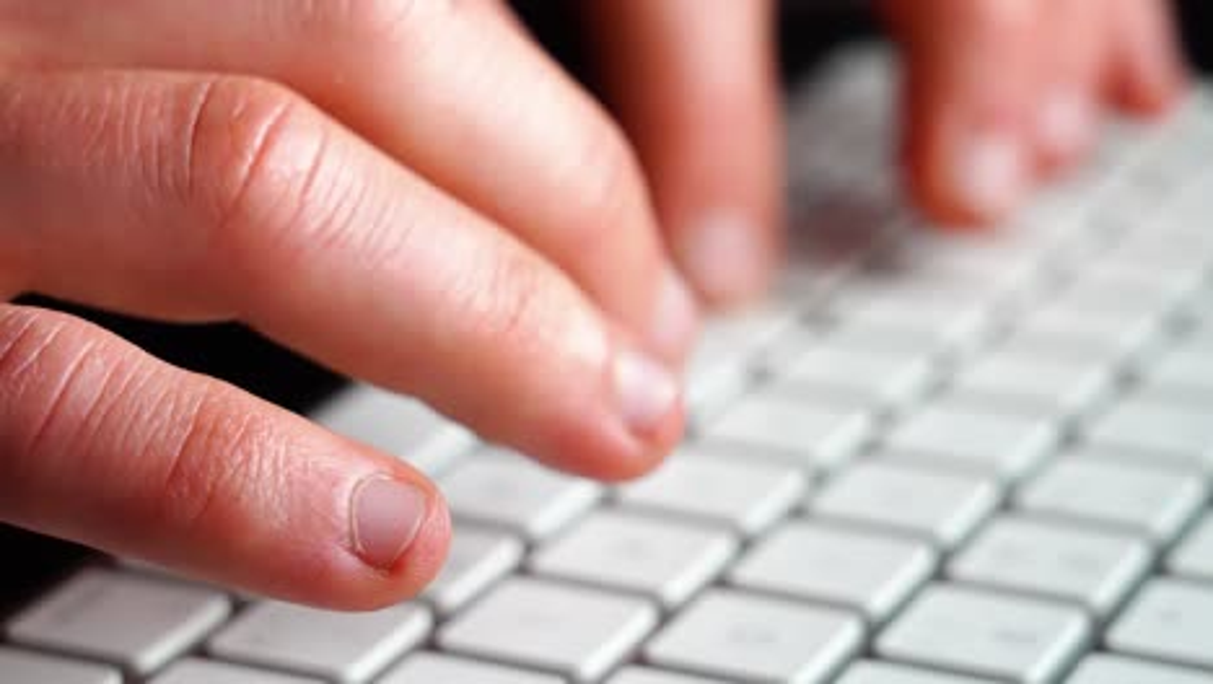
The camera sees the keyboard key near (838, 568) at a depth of 29.3 cm.
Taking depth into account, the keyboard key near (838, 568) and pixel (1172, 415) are 5.2 cm apart.
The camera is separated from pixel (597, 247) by 30.5 cm.
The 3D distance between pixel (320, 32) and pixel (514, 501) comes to 5.1 cm.
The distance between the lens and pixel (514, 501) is 30.4 cm.
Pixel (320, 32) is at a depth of 28.6 cm.
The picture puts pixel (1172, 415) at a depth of 32.6 cm.
